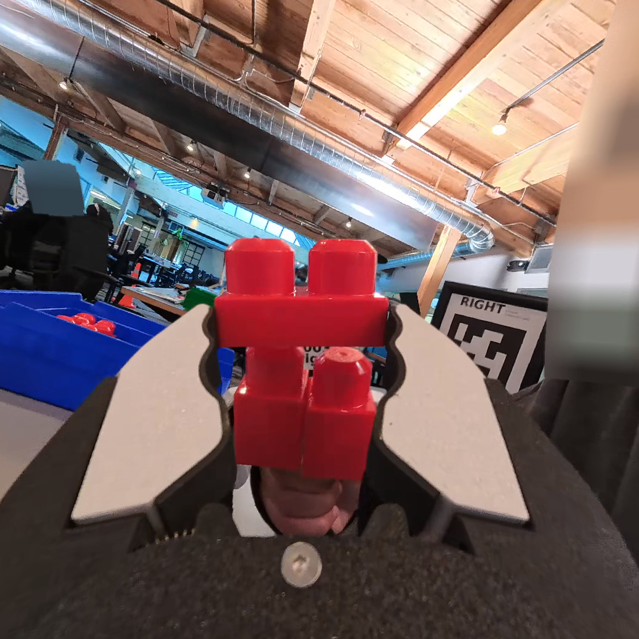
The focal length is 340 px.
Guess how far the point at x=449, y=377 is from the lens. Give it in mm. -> The depth is 90mm.
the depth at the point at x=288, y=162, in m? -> Approximately 4.236m.
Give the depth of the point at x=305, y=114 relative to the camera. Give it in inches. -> It's 166.0in away.
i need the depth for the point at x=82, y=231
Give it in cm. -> The camera is 201.8cm from the point at x=82, y=231.
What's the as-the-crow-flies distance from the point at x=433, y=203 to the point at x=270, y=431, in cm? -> approx 438.1cm
